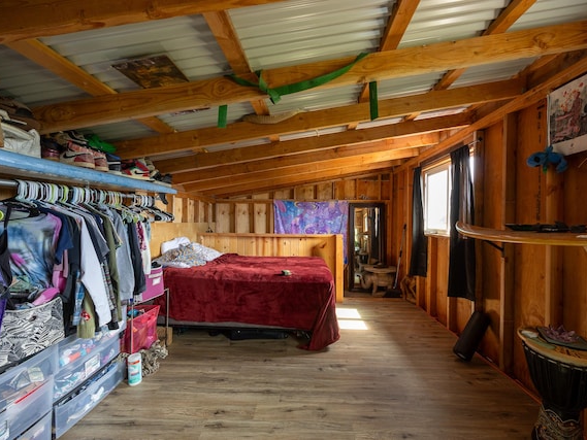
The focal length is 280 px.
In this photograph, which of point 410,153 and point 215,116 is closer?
point 215,116

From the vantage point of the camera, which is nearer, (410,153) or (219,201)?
(410,153)

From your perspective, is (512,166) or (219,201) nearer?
(512,166)

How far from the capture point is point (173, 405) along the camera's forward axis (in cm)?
209

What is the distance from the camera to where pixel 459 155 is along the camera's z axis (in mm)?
3097

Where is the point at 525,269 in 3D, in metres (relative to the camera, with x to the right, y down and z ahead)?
(1.97, 0.42, 2.31)

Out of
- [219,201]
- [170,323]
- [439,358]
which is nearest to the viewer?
[439,358]

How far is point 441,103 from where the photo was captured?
2.39m

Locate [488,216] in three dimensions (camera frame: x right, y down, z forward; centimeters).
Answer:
(200, -3, 281)

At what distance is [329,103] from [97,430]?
2880 millimetres

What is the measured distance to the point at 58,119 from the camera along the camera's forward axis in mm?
1846

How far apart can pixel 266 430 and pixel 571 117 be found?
286 cm

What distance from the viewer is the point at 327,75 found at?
1661 millimetres

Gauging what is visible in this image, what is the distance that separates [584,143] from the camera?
1.69 meters

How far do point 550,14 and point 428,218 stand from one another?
10.1 feet

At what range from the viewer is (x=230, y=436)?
1.79m

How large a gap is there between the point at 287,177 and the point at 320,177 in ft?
2.33

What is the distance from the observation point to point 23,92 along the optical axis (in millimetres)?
1731

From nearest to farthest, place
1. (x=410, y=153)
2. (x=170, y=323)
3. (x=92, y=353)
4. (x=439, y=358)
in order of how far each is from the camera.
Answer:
(x=92, y=353) → (x=439, y=358) → (x=170, y=323) → (x=410, y=153)

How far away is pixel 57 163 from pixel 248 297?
199cm

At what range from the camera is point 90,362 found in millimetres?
2051

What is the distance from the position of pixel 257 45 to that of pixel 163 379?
2.60 meters

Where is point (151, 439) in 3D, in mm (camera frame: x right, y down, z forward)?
(-865, 1346, 1786)
